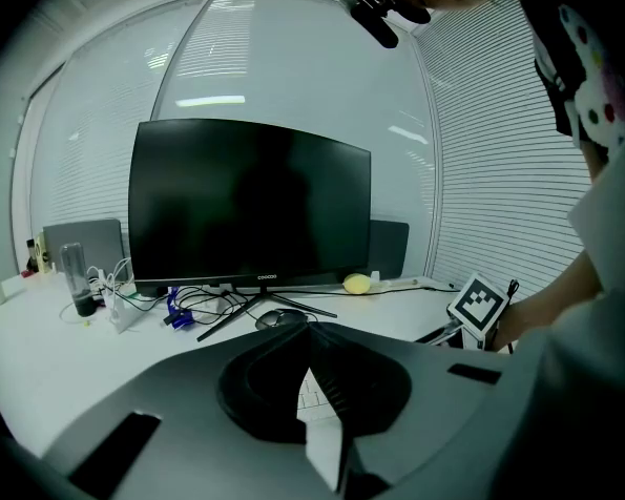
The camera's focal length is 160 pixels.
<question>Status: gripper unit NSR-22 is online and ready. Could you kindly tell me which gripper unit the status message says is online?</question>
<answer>Unit NSR-22</answer>
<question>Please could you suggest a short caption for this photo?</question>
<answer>Gripper's view of an office desk</answer>
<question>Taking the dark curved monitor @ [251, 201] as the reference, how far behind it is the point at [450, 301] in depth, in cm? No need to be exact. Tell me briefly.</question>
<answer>It's 15 centimetres farther away.</answer>
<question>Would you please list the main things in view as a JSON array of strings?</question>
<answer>["monitor", "desk", "cables", "computer mouse", "clear cylindrical container", "yellow rounded object", "square black-and-white marker", "window blinds", "person's arm", "gripper"]</answer>
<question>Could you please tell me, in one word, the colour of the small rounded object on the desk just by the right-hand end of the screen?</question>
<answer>Yellow</answer>
